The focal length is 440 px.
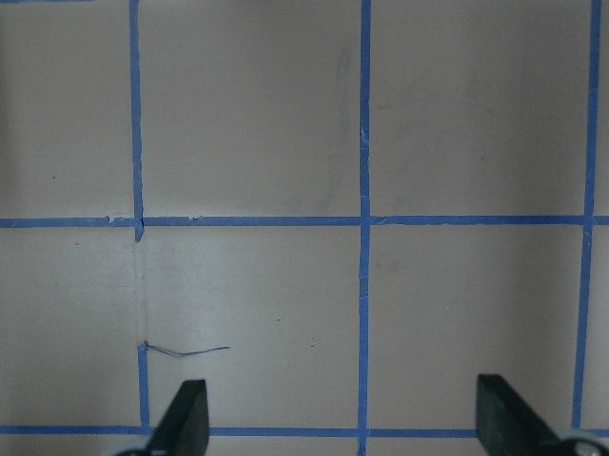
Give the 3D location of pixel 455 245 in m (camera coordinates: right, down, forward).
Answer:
(0.157, 0.022, 0.477)

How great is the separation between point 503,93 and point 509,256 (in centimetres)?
17.3

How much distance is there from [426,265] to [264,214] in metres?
0.19

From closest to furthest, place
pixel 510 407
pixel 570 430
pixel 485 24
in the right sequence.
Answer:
1. pixel 510 407
2. pixel 485 24
3. pixel 570 430

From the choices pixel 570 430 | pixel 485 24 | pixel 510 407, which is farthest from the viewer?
pixel 570 430

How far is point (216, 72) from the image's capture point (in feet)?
1.52

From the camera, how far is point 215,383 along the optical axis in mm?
495

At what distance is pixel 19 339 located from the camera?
1.622 ft

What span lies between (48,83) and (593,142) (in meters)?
0.58

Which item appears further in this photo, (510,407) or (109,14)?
(109,14)

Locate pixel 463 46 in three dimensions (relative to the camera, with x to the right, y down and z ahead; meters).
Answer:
(0.160, -0.187, 0.458)

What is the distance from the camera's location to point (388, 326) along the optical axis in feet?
1.60

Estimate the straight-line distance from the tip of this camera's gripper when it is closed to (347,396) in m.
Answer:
0.36

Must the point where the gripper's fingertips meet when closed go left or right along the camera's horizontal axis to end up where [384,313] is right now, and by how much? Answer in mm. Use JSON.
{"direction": "right", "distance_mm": 72}

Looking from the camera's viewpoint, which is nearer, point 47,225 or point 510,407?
point 510,407

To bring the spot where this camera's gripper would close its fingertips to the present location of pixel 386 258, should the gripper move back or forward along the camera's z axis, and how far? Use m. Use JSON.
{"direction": "forward", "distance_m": 0.320}

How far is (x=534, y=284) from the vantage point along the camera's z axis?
1.574 feet

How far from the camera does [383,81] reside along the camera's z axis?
0.46 metres

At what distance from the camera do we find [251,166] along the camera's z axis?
0.47 metres

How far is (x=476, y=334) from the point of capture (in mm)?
486

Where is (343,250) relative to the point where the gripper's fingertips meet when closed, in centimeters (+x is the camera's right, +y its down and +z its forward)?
(2.6, -3.2, 32.0)

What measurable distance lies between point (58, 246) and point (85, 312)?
7.9 centimetres

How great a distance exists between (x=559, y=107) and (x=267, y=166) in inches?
12.40

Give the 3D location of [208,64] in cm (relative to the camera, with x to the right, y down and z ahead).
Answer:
(-10.7, -17.0, 46.4)

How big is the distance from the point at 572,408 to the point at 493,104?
1.148 feet

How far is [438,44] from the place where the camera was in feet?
1.50
